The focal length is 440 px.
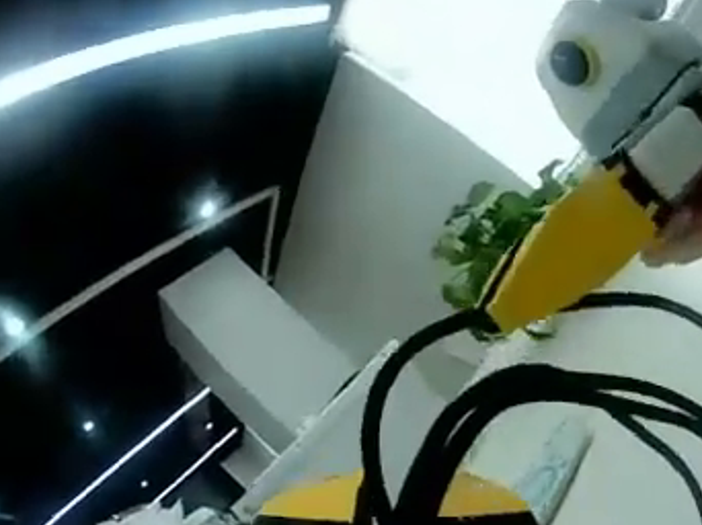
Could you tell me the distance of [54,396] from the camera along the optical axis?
2992 millimetres

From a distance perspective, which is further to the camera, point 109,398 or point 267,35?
point 109,398

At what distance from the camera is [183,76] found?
2.297 m

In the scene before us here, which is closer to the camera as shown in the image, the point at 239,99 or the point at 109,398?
the point at 239,99

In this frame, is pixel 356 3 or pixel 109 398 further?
pixel 109 398

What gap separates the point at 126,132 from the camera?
224.5 cm

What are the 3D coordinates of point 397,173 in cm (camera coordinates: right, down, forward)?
(33.3, -65.6, 312.7)

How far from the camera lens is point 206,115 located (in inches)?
104.47

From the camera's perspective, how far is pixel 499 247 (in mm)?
810

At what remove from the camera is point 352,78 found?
2.975 meters

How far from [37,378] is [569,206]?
12.538 feet

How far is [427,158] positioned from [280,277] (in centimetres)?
254.2

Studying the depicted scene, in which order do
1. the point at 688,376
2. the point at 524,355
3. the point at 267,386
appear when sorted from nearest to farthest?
the point at 688,376, the point at 524,355, the point at 267,386

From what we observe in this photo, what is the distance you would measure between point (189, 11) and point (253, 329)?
85.71 inches

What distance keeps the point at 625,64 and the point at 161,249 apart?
312.0cm

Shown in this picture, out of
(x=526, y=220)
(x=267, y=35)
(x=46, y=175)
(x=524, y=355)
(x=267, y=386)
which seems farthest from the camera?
(x=267, y=386)

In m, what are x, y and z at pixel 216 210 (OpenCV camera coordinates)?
(-1.018, -0.390, 3.146)

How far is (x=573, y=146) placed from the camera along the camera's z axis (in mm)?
2199

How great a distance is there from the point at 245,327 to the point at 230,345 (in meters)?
0.189

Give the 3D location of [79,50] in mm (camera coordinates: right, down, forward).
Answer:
(-1106, -828, 1320)

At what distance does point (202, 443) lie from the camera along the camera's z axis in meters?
5.185

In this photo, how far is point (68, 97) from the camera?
1.784 metres

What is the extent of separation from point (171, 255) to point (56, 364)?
1364 millimetres
